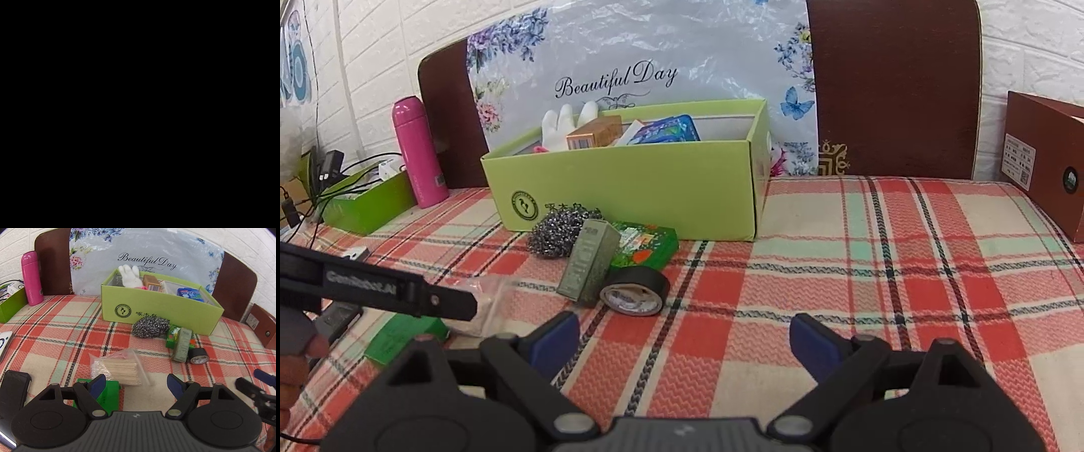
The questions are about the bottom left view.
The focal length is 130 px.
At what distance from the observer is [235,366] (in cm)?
23.4

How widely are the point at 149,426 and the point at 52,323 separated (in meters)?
0.294

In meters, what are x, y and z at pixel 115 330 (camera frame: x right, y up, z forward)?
(-0.042, 0.028, 0.256)

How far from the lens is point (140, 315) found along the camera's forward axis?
25.8 cm

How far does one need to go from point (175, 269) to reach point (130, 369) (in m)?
0.304

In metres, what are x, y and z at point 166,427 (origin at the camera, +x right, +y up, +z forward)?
(0.014, -0.038, 0.049)

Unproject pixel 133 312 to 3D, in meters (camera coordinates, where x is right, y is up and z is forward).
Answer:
(-0.006, 0.065, 0.253)

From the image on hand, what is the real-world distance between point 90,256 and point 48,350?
27.5 cm

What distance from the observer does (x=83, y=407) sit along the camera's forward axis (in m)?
0.067

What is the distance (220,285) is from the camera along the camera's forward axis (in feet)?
1.070

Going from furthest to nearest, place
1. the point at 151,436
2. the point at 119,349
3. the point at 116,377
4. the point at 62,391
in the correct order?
the point at 119,349, the point at 116,377, the point at 62,391, the point at 151,436

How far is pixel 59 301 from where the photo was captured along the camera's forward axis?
32.0cm

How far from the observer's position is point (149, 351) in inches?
9.06

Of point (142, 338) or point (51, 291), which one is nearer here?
point (142, 338)

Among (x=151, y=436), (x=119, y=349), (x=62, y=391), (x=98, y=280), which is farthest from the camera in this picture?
(x=98, y=280)

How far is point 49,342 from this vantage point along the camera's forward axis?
0.210 m

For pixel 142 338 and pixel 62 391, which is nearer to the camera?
pixel 62 391

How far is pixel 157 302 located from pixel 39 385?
25.4cm

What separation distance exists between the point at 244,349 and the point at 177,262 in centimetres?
32.3

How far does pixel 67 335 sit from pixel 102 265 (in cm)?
22.4

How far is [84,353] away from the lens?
209mm

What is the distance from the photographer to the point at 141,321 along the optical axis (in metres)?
0.240
